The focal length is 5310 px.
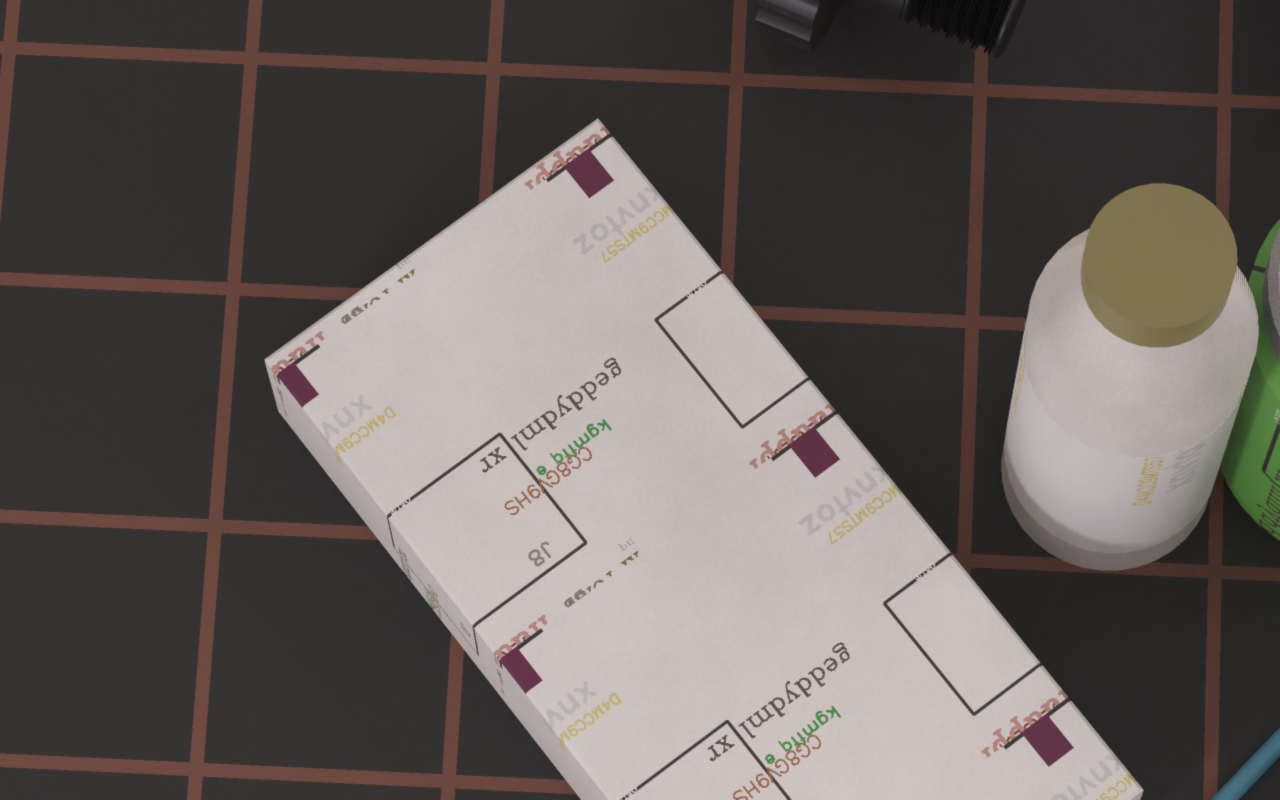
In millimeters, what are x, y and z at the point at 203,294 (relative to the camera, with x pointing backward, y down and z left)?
(-1204, -24, 99)

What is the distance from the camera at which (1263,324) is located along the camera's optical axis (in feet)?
3.621

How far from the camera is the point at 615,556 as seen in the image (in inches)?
44.98

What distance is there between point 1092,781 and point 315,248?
22.0cm

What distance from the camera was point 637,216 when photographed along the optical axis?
1165 millimetres

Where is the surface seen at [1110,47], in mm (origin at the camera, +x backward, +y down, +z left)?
(-1218, -81, -108)

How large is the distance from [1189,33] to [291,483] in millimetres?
230

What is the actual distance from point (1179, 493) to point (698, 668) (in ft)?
0.358

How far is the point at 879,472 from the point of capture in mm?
1147

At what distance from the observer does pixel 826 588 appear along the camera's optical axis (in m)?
1.140

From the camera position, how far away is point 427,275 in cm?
116.2

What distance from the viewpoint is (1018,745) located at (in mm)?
1129

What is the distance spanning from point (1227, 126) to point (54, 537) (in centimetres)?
28.2

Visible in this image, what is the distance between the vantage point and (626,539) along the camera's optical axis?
114.4cm

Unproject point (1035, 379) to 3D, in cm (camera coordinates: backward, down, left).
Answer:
(-109.4, -0.4, -8.1)

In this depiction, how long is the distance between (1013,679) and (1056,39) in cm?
16.7

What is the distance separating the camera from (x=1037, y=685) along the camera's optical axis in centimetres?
113.3

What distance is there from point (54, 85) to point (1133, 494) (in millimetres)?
273
